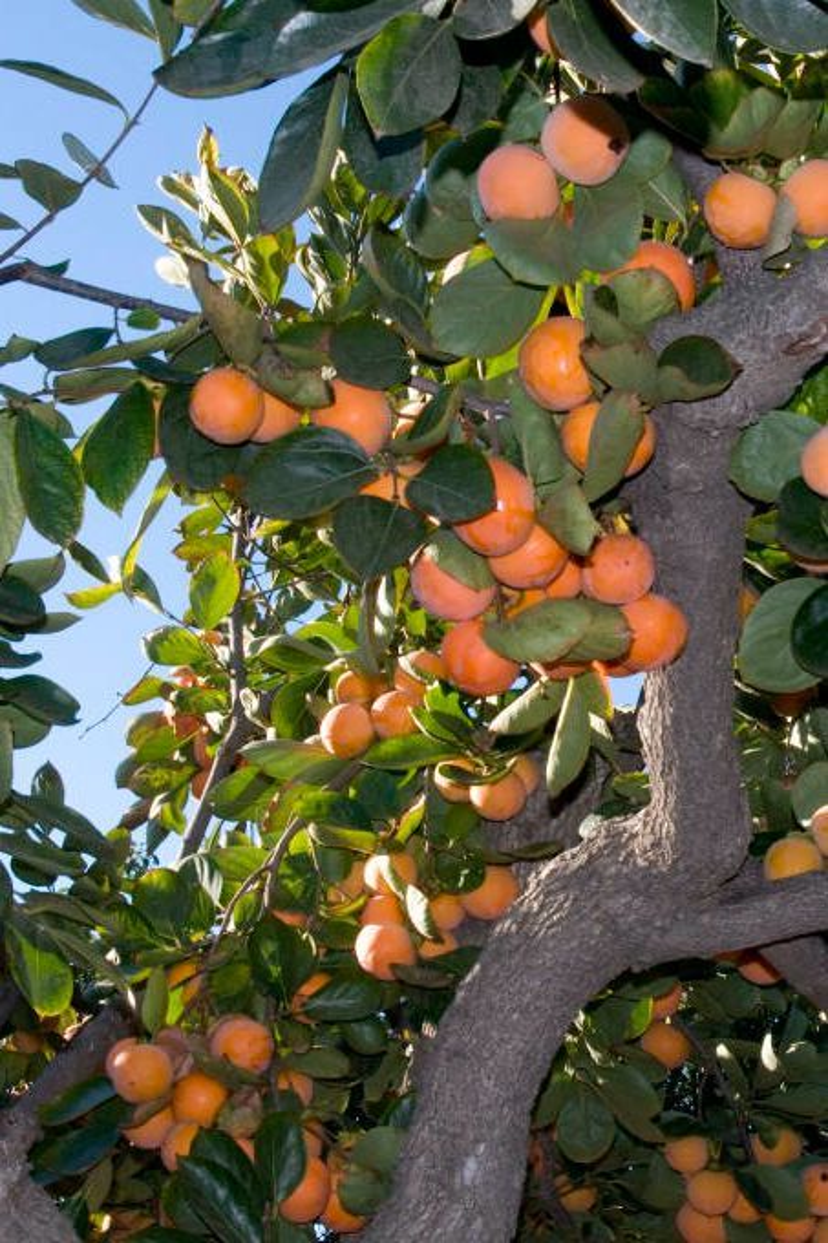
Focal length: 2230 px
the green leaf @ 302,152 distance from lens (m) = 1.4
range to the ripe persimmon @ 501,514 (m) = 1.6
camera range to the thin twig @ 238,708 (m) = 2.5
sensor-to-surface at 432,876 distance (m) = 2.2
